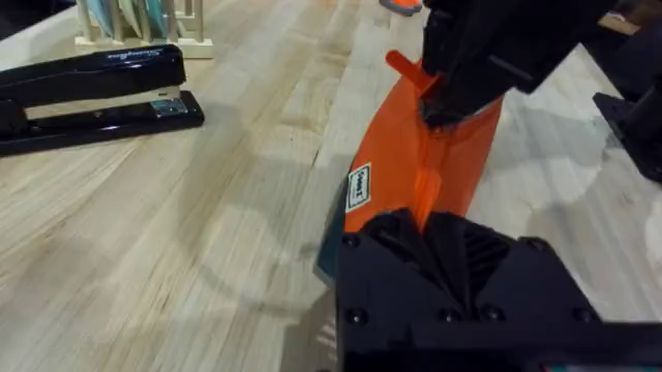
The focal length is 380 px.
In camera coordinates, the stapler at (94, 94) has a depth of 27.2 centimetres.
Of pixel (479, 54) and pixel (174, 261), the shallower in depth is pixel (479, 54).
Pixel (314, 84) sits 42.5 centimetres from the camera.
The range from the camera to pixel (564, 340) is 8.5 centimetres.
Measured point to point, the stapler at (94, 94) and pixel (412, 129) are 22.7 centimetres apart.
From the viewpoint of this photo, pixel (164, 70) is 28.7 centimetres away.
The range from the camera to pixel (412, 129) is 23.5 centimetres.
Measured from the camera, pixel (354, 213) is 24.0 centimetres away.
